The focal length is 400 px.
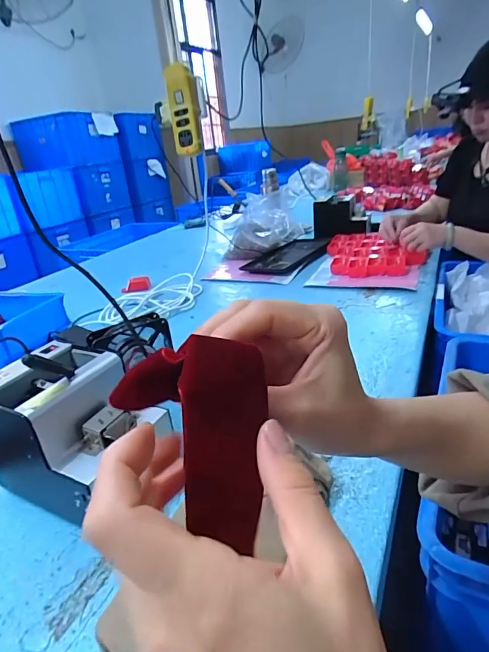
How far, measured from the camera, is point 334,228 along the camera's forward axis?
4.461ft

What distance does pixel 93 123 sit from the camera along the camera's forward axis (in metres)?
2.491

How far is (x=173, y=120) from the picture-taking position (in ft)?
2.850

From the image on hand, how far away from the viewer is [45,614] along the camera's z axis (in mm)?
350

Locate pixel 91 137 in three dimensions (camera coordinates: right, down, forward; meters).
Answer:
(-0.978, -1.209, 2.559)

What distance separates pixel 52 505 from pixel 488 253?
1045mm

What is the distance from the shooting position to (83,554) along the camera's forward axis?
39.6 cm

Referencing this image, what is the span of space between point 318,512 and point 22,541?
1.364 ft

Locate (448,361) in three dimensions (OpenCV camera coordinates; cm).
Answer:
(35.6, 6.3, 69.9)

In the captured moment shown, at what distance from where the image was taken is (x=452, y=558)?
1.229ft

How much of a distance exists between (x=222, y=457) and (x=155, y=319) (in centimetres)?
48.9

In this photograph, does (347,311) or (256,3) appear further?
(256,3)

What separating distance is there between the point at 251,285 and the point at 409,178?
164.4 cm

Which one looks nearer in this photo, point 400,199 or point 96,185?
point 400,199

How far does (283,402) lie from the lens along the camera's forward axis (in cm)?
18.5

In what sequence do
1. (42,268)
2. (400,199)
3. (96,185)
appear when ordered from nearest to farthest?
(400,199) < (42,268) < (96,185)

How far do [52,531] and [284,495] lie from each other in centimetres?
39.4

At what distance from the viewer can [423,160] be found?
7.598ft

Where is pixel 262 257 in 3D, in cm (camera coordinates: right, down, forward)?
(5.7, -21.7, 127.1)

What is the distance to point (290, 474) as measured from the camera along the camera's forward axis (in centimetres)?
14.7

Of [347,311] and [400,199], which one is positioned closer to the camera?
[347,311]

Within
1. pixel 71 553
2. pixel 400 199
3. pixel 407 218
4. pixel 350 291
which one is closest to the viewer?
pixel 71 553

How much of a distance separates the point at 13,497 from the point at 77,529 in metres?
0.106
